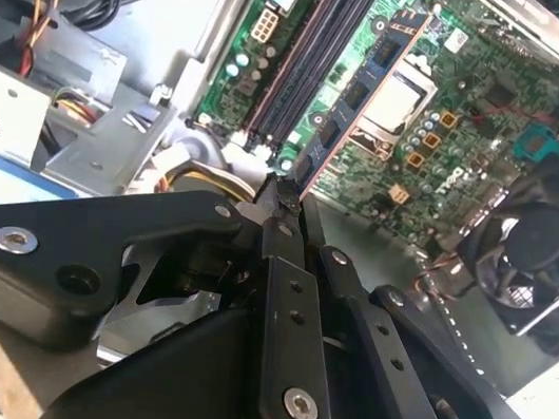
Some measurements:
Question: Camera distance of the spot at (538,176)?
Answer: The camera sees the spot at (538,176) at a depth of 27.9 cm.

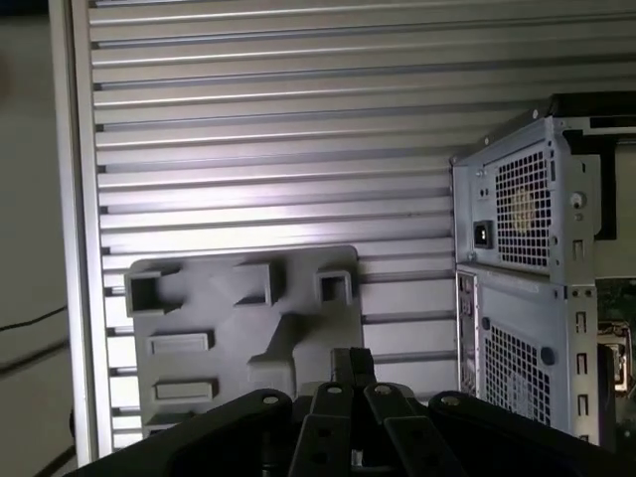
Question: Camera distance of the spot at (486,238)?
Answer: The camera sees the spot at (486,238) at a depth of 32.8 cm.

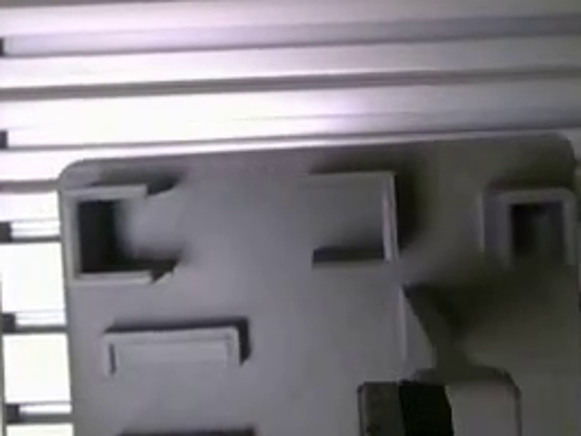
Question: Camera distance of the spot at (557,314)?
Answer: The camera sees the spot at (557,314) at a depth of 36.4 cm.

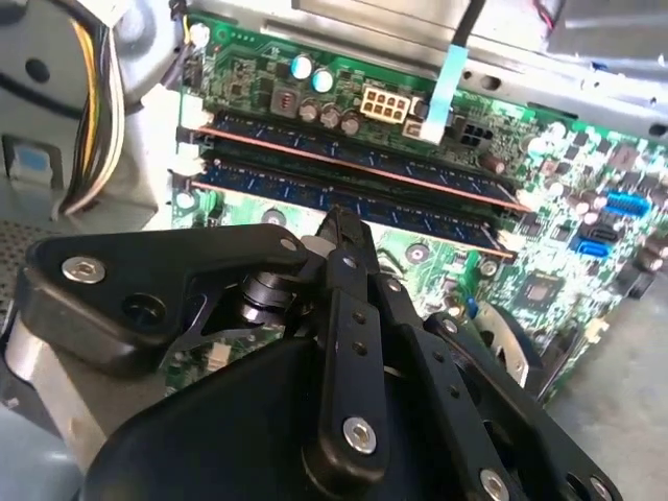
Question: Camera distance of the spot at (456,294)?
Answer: The camera sees the spot at (456,294) at a depth of 22.3 cm.

